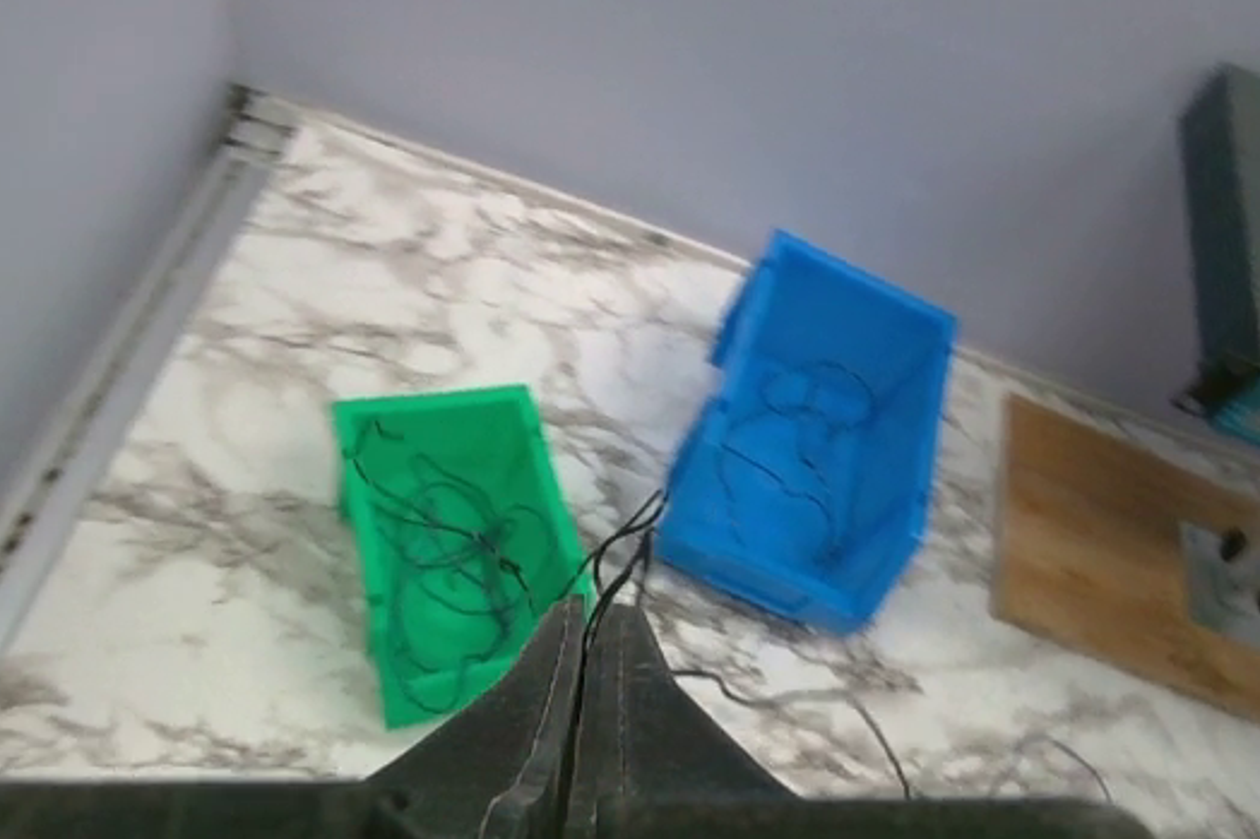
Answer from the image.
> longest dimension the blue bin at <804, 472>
Around 253 millimeters, longest side.
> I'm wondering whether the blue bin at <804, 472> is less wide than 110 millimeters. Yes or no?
no
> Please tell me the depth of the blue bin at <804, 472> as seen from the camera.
713 millimeters from the camera.
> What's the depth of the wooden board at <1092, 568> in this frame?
It's roughly 750 millimeters from the lens.
